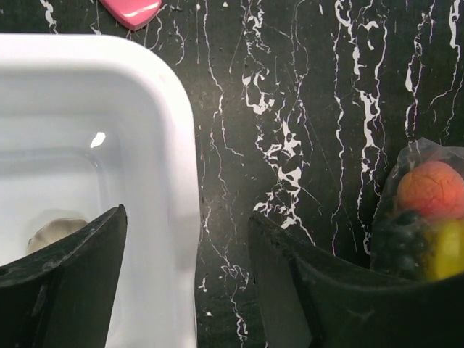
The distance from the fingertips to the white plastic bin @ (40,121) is 18.9 centimeters.
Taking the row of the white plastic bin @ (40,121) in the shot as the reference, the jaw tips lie below it.
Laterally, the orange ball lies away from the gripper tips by 24.7 centimeters right.
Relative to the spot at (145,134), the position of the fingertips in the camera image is lower.
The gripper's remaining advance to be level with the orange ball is 11.0 centimeters.
